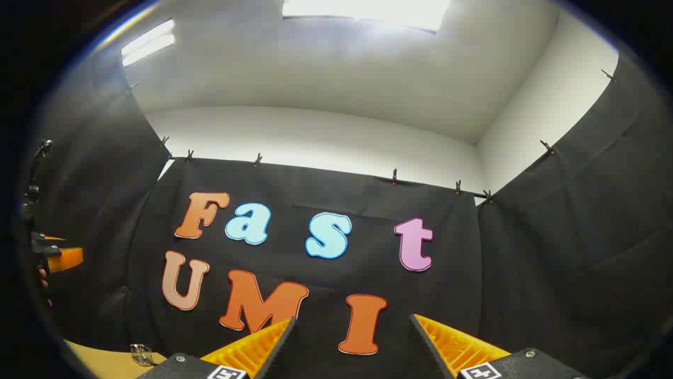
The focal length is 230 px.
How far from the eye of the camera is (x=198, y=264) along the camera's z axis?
2.706ft

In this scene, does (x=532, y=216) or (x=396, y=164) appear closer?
(x=532, y=216)

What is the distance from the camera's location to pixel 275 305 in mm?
735

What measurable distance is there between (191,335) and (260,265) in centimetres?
53.5

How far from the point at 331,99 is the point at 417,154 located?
1203mm

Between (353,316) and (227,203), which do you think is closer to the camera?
(353,316)

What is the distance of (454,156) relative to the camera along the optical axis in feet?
7.384

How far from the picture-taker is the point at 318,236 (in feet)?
3.025

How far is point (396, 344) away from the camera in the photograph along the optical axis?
0.652 meters

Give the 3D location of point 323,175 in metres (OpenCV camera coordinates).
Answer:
(-0.066, -0.080, 1.136)

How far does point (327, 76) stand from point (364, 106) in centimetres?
58.4

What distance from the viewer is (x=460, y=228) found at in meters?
0.897

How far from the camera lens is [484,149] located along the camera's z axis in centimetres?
220.9

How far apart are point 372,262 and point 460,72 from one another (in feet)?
7.525

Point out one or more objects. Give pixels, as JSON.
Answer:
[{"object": "wooden table", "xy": [104, 363]}]

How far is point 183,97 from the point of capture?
2.403 m

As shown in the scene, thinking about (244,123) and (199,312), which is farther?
(244,123)

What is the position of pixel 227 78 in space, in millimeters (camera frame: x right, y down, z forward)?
(-1352, -1600, 2223)
